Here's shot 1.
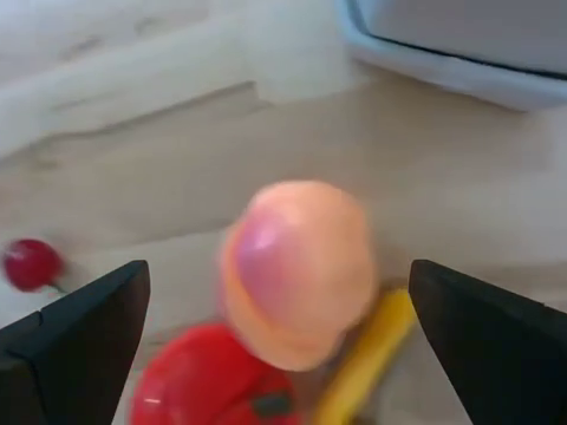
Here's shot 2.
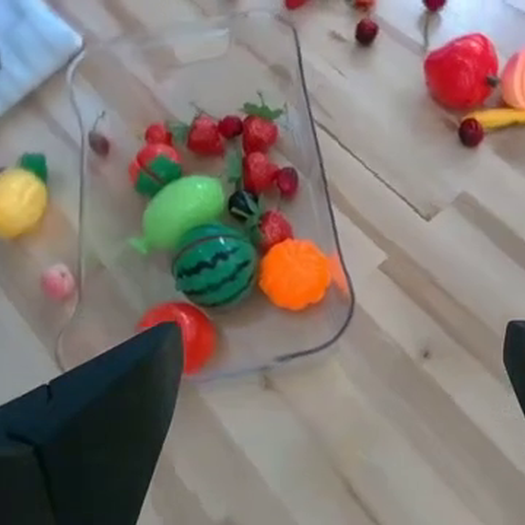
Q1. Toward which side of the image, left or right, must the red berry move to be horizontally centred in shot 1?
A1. Right.

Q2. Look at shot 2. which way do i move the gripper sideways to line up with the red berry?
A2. Right.

